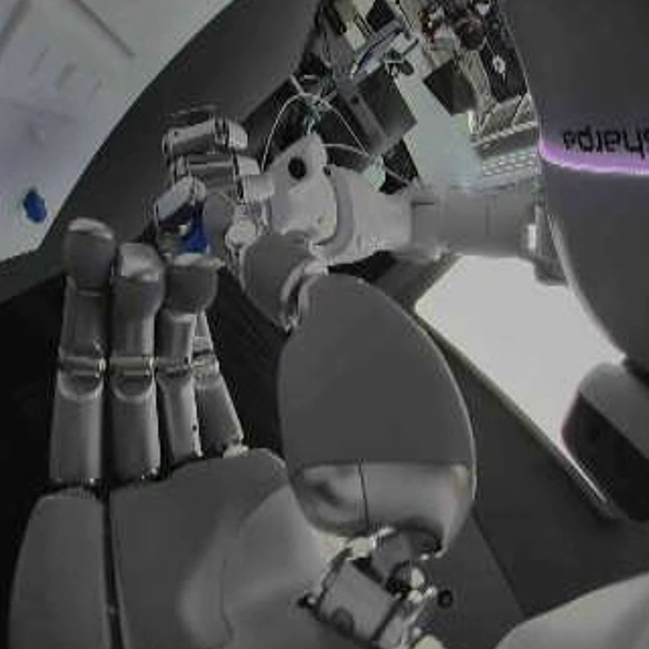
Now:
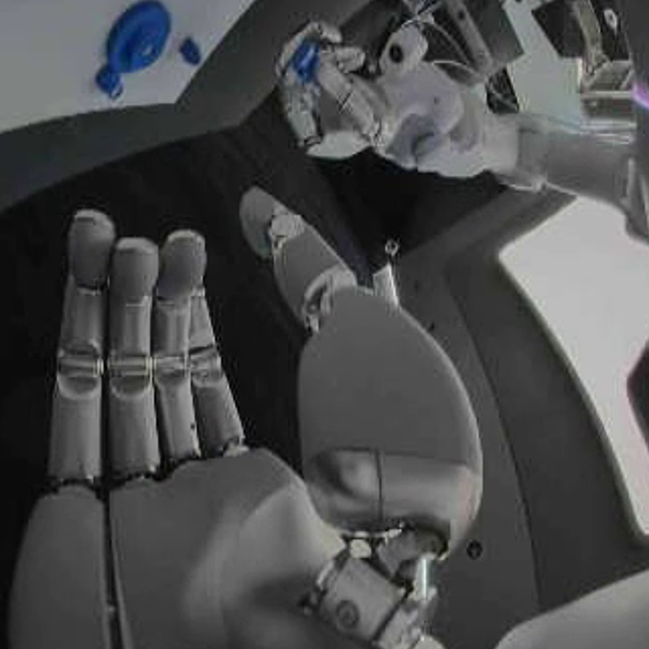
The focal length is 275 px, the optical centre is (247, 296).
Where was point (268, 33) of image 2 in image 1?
[139, 160]
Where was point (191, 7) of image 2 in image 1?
[18, 166]
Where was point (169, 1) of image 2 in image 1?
out of view
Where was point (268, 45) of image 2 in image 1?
[143, 170]
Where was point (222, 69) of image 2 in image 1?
[90, 205]
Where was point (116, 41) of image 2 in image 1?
out of view
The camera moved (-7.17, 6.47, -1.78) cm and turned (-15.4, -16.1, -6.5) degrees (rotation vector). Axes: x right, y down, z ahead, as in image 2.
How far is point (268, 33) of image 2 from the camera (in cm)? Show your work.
Same point in image 1: (139, 160)
Lens distortion: too large to triangulate
Depth by eye ≈ 37.6 cm
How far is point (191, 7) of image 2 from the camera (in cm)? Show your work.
Same point in image 1: (18, 166)
Lens distortion: too large to triangulate
Depth by eye ≈ 20.1 cm
